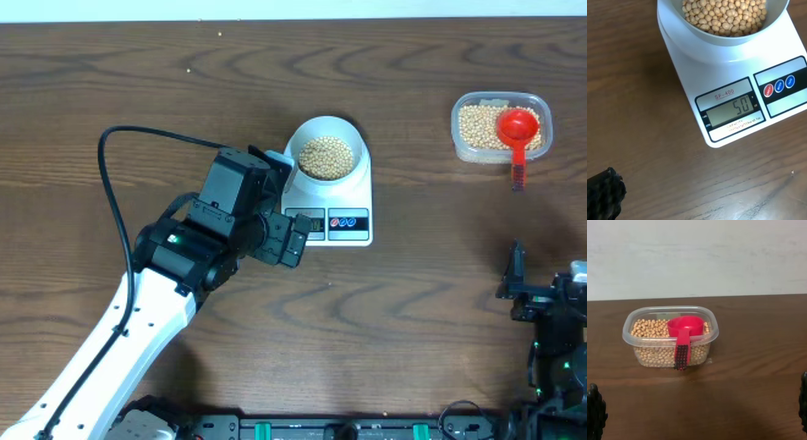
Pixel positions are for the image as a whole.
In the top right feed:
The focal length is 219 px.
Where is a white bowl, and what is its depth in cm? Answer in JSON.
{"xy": [724, 13], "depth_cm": 22.6}
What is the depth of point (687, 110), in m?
0.263
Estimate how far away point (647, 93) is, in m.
0.261
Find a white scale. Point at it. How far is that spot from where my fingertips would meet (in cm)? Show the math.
Where the fingertips would meet: pixel (725, 186), depth ≈ 9.5 cm
White scale: pixel (682, 64), depth ≈ 24.3 cm
Forward = object depth - fingertip depth = 24.3 - 9.5 = 14.8 cm
Right of the fingertips ≈ -4.9 cm
Down from the fingertips ≈ -8.2 cm
Total distance = √(forward² + right² + down²) = √(14.8² + (-4.9)² + (-8.2)²) = 17.6 cm
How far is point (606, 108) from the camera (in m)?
0.254
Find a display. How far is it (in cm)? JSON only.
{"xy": [732, 108], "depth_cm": 24.9}
